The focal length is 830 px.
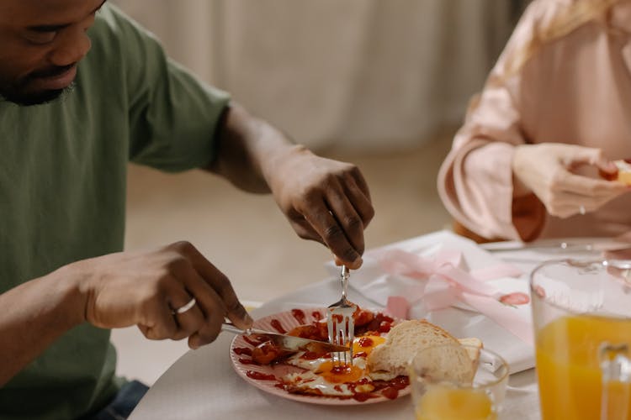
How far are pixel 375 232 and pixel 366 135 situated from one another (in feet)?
2.63

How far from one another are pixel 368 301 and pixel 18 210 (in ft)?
1.61

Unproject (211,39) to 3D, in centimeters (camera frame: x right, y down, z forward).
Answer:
(-45, -73, 356)

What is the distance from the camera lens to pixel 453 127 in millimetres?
4008

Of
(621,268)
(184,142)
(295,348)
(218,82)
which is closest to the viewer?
(621,268)

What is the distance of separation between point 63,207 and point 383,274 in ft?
1.55

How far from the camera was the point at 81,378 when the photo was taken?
122cm

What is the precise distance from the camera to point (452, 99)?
4.03 meters

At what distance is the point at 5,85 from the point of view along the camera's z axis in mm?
1015

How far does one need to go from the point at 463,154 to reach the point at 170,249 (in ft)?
2.60

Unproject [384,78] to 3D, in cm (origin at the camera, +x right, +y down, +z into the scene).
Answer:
(32, -62, 387)

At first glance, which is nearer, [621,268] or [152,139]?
[621,268]

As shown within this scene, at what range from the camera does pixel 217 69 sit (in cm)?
363

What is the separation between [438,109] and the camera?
13.1 feet

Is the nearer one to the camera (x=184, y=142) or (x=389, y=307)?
(x=389, y=307)

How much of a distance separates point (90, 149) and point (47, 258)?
19cm

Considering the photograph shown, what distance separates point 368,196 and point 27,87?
1.50 ft

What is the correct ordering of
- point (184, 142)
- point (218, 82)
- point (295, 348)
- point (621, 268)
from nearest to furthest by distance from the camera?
1. point (621, 268)
2. point (295, 348)
3. point (184, 142)
4. point (218, 82)

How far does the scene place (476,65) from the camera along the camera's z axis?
157 inches

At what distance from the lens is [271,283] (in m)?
2.88

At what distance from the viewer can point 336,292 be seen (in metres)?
1.17

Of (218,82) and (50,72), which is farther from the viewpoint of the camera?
(218,82)

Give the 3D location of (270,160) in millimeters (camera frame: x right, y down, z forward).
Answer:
(-69, -75, 1266)
